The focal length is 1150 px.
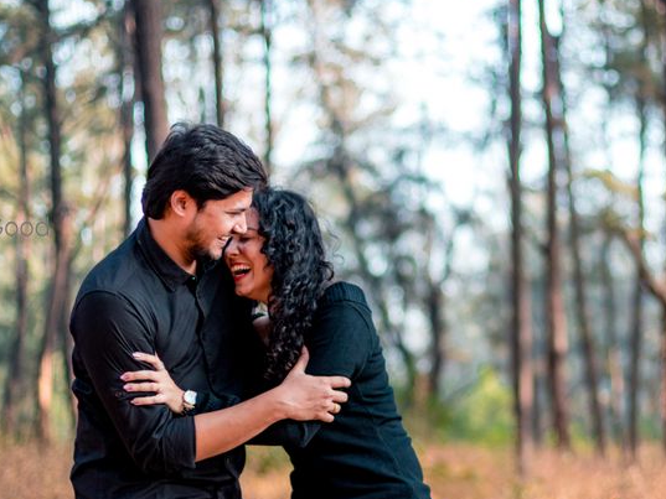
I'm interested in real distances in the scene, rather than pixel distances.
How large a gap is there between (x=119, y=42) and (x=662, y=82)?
403 inches

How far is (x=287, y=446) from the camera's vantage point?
2.81 metres

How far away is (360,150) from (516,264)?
11.5m

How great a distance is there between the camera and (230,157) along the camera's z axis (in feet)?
9.32

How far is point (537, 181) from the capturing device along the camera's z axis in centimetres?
2950

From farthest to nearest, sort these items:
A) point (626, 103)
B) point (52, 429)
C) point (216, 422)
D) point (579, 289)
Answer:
point (626, 103) → point (579, 289) → point (52, 429) → point (216, 422)

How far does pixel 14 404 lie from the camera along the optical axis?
22395 millimetres

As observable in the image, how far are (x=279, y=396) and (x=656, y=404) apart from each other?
101 feet

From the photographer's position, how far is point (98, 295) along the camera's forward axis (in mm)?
2752

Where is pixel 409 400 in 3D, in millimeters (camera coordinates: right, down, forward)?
(1229, 2416, 18319)

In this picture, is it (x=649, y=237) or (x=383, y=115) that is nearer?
(x=649, y=237)

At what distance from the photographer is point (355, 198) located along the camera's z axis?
27.6 metres

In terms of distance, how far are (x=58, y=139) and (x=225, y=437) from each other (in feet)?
59.3

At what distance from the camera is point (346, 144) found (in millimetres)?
27239

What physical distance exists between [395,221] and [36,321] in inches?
493

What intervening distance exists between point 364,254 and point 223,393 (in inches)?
973

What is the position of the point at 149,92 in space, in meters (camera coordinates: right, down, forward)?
(-1.38, -1.19, 8.85)

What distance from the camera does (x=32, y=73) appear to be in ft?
73.3

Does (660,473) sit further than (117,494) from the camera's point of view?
Yes

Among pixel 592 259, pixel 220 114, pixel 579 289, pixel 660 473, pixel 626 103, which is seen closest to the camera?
pixel 660 473

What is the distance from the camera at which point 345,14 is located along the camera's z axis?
25.2 metres

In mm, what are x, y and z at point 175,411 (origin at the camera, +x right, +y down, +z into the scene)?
(-373, 386, 2767)

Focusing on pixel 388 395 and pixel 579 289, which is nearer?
pixel 388 395
